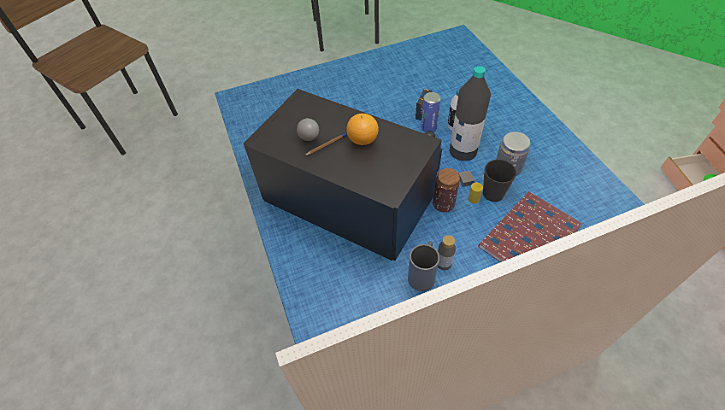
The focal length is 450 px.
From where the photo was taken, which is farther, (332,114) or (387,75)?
(387,75)

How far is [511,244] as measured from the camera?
121.0 cm

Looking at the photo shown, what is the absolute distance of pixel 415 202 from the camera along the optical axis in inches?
45.80

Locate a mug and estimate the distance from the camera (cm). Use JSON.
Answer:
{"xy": [425, 260], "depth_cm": 116.2}

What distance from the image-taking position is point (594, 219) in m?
1.27

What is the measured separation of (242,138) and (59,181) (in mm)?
1518

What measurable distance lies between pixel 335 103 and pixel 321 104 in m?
0.04

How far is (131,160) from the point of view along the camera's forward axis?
2489 millimetres

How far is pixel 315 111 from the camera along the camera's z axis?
1.23 meters

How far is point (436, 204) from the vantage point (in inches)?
50.59

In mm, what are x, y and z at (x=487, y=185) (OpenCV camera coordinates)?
(354, -54, 1271)

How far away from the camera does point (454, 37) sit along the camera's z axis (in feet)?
5.99

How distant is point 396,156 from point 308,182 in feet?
0.76

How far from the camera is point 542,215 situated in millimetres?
1264

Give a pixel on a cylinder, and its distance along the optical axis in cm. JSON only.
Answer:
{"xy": [475, 193], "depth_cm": 127.8}

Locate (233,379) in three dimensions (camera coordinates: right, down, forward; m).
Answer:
(-0.501, 0.681, 1.752)

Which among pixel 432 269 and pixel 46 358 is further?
pixel 46 358

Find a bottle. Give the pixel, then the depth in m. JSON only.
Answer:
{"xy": [470, 116], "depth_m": 1.272}

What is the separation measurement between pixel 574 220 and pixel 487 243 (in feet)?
0.85

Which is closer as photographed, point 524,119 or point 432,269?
point 432,269
